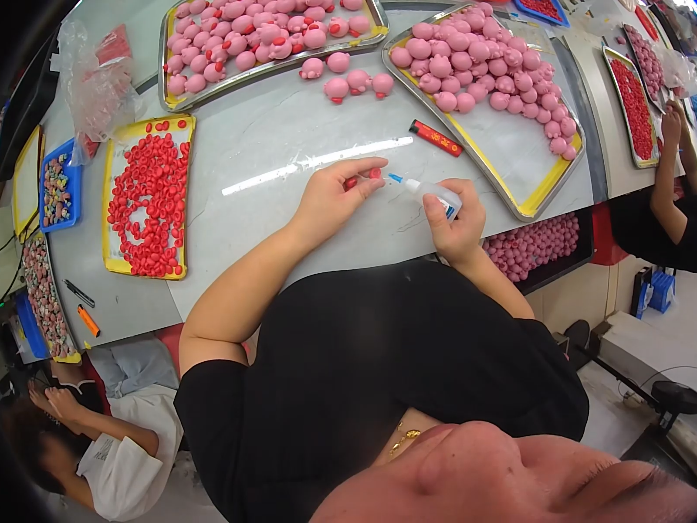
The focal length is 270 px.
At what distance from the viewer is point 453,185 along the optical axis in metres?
0.263

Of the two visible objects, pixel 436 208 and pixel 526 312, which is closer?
pixel 436 208

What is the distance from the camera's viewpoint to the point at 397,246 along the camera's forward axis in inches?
14.60

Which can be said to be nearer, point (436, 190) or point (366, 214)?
point (436, 190)

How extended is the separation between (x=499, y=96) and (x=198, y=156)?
452 millimetres

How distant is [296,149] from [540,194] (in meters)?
0.387

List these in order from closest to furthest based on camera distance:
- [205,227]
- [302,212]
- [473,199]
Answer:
[473,199] < [302,212] < [205,227]

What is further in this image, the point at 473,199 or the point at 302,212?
the point at 302,212

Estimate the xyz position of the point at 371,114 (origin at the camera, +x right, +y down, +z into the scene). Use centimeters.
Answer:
(2.7, -20.1, 32.5)

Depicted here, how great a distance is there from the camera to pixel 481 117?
1.063 feet

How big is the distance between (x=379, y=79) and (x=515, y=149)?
23.7 cm

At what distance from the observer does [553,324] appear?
1441mm

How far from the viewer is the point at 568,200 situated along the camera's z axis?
0.366 metres

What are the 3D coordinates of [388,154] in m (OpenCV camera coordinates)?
(0.051, -0.145, 0.339)

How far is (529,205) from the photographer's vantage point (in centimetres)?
35.2

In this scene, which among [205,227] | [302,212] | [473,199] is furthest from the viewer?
[205,227]

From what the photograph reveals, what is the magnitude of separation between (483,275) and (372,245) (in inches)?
6.18

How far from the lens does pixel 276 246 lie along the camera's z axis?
0.300 metres

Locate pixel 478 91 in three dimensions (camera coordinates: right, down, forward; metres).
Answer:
(0.179, -0.246, 0.293)

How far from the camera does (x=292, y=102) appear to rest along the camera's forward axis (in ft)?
1.035

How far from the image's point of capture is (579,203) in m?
0.366

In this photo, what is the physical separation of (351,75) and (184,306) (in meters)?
0.423

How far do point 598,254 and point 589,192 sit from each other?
0.797 metres
